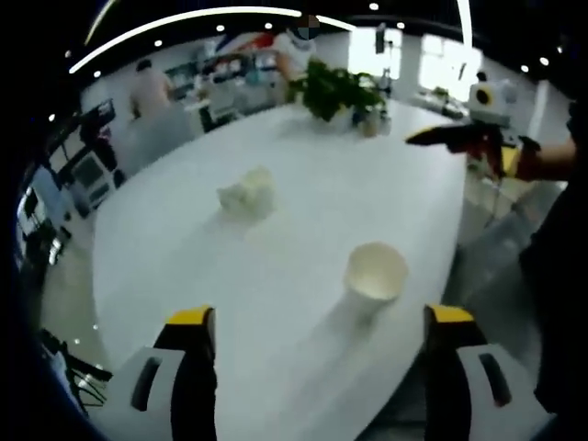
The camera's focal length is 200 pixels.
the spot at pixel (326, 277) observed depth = 0.311 m
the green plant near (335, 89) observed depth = 0.575 m
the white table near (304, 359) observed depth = 0.220 m
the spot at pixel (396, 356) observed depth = 0.213 m
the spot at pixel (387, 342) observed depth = 0.231 m
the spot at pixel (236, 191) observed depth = 0.362 m
